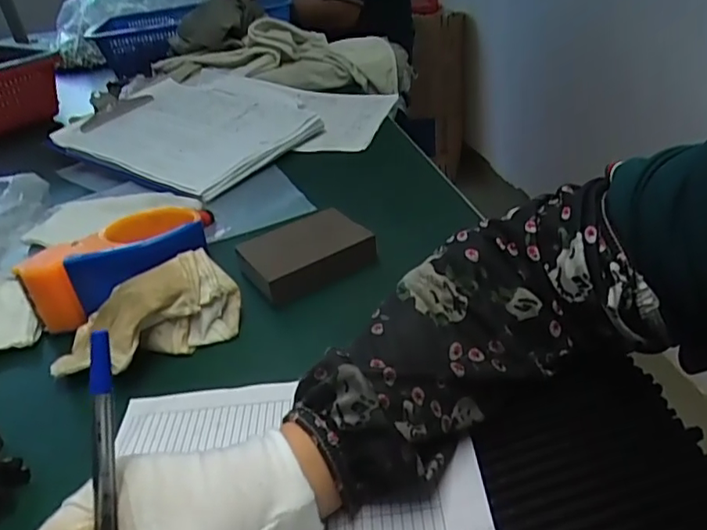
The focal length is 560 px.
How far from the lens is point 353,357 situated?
10.80 inches

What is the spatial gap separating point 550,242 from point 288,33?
0.772m

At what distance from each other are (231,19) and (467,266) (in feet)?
2.593

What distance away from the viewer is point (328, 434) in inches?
9.71

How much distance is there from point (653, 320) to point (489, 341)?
3.03 inches

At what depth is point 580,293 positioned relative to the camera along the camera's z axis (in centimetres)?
28.2

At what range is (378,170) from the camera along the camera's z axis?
741 mm

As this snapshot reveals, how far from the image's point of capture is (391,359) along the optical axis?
0.270 meters

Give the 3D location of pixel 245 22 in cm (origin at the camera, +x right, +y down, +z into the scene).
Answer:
(-18.0, -40.7, 93.4)

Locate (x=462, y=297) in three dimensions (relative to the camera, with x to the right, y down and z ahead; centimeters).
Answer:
(5.7, 1.7, 29.0)

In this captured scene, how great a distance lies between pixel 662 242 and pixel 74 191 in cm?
67.6

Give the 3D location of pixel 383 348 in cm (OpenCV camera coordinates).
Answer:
(1.5, 4.1, 27.7)

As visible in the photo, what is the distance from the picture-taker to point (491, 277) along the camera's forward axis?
29.8cm

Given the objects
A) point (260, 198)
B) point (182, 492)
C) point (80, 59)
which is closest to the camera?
point (182, 492)

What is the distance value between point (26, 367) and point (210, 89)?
1.736 feet

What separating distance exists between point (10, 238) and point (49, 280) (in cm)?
25.1

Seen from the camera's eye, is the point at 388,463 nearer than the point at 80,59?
Yes

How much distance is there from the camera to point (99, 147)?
0.714 meters

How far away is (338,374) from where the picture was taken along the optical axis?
0.253 meters

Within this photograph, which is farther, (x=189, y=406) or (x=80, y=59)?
(x=80, y=59)

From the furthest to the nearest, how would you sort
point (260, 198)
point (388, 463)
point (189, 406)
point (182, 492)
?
point (260, 198) → point (189, 406) → point (388, 463) → point (182, 492)

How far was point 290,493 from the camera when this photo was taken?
8.93 inches

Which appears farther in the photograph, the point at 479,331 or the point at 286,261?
the point at 286,261
